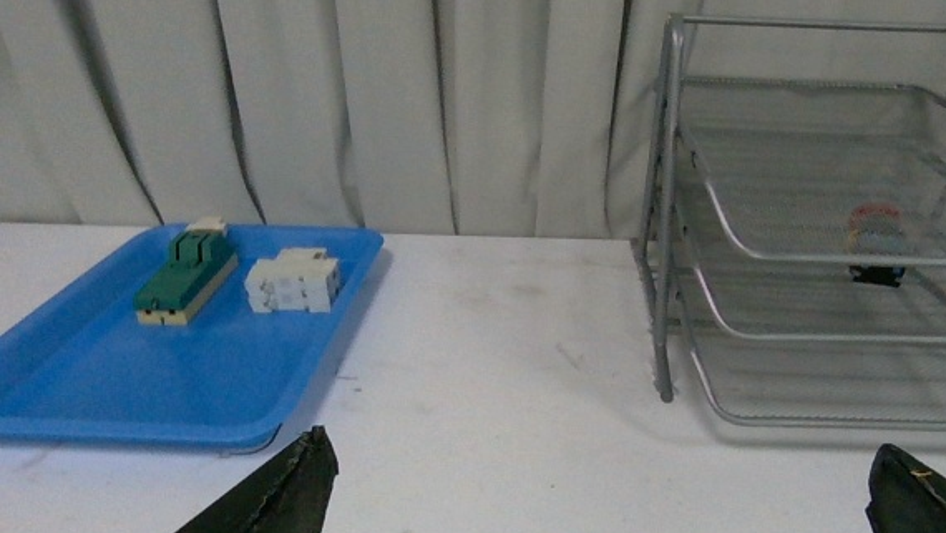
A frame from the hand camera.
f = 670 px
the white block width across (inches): 3.3
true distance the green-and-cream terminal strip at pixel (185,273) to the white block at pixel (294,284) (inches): 4.5
